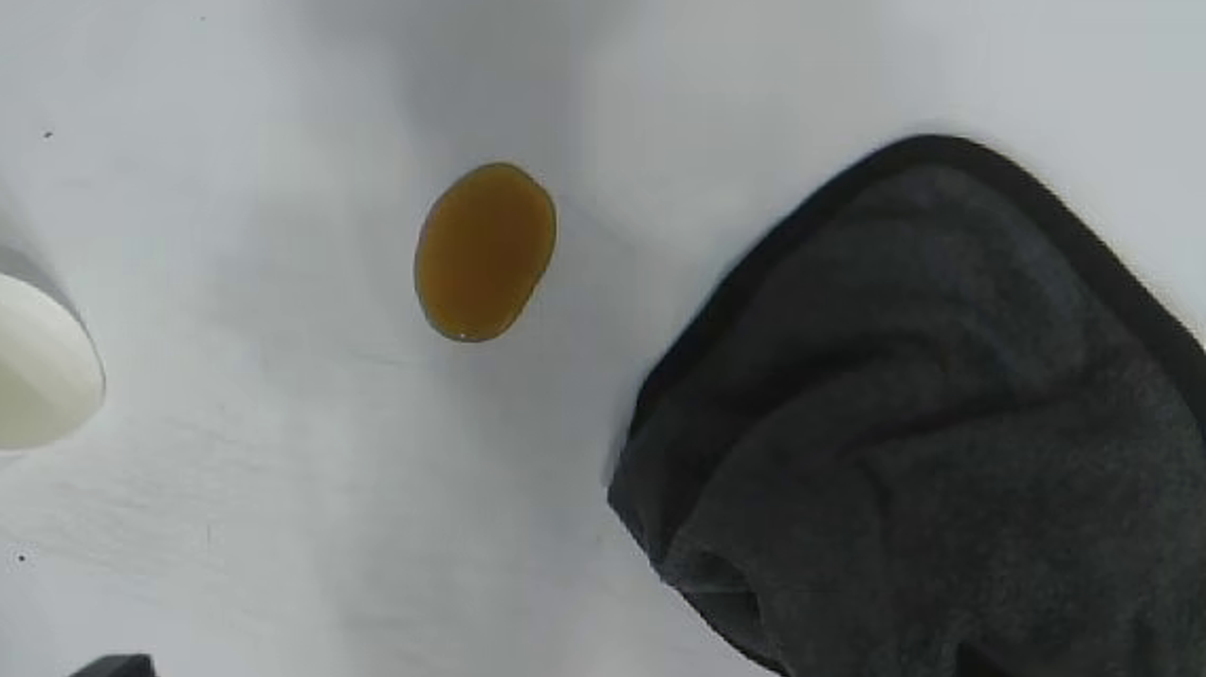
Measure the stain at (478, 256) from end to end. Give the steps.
Real span ≈ 5.3 cm
Edge pixels: (438, 329), (526, 172)
Span in the image = √((526 - 438)² + (329 - 172)²) = 180 px
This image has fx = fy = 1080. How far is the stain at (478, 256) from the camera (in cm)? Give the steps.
Depth = focal length × real span / span in the image = 1080 × 5.3 / 180 = 31.8 cm
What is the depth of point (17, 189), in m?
0.395
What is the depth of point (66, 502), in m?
0.392
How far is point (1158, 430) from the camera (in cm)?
24.2
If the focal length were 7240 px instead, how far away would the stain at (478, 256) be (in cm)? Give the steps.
Depth = focal length × real span / span in the image = 7240 × 5.3 / 180 = 213.2 cm
